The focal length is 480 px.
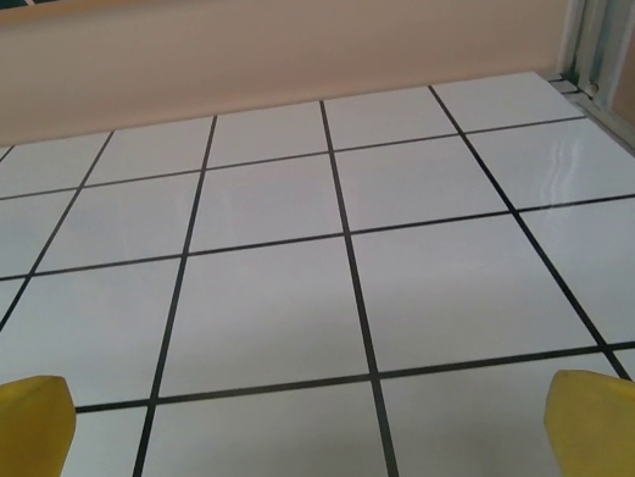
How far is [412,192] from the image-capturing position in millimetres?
317

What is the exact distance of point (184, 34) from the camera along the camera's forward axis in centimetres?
43.7

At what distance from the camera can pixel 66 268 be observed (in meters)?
0.295

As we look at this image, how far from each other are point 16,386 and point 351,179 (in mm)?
272

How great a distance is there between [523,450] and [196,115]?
414 mm

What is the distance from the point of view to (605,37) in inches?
17.24

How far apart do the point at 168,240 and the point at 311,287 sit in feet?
0.346

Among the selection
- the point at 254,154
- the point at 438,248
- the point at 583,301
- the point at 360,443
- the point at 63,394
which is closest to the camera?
the point at 63,394

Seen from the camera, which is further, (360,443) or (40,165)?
(40,165)

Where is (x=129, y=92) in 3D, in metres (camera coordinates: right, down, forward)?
(-0.187, -0.145, 0.465)

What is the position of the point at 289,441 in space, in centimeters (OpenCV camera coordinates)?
(-1.1, 8.1, 19.6)

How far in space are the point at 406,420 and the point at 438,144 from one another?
0.733 feet

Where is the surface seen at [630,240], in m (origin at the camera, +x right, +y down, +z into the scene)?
(0.167, 0.001, 0.261)

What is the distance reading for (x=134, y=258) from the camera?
0.296 meters

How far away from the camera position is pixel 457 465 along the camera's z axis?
182 millimetres

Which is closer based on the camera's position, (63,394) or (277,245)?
(63,394)

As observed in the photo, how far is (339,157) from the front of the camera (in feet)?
1.182

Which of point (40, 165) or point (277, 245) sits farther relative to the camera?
point (40, 165)

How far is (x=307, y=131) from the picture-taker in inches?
15.73

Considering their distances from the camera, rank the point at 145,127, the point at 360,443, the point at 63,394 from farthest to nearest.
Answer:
the point at 145,127
the point at 360,443
the point at 63,394

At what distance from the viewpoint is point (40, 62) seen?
44.2 cm

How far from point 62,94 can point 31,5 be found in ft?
0.272

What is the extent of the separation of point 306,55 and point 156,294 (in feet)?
0.957
